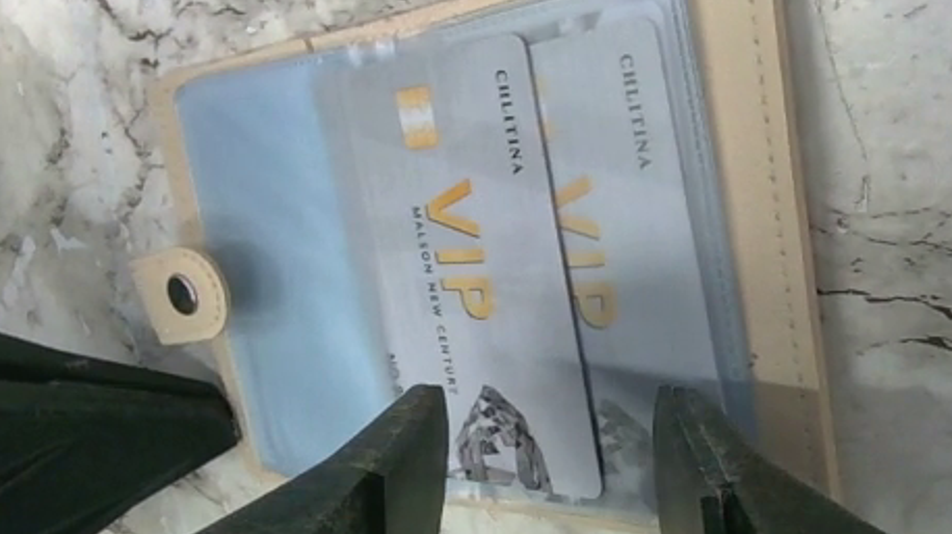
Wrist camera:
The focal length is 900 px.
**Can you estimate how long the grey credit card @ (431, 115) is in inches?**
I'd say 3.5 in.

